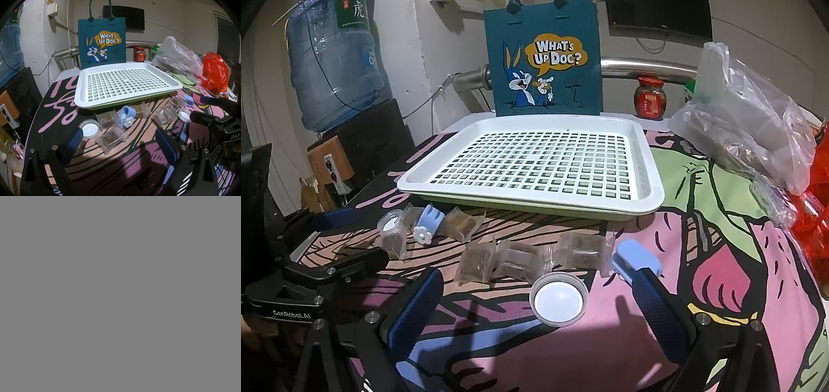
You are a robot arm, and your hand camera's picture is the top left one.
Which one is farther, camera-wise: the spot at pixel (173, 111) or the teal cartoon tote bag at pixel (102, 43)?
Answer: teal cartoon tote bag at pixel (102, 43)
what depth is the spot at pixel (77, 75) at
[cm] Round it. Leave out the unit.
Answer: 41
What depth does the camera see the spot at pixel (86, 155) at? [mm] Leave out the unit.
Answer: 128
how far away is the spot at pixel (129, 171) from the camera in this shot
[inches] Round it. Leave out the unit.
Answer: 4
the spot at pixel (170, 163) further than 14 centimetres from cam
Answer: No.
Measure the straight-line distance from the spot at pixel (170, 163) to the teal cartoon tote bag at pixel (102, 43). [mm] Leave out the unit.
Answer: 525
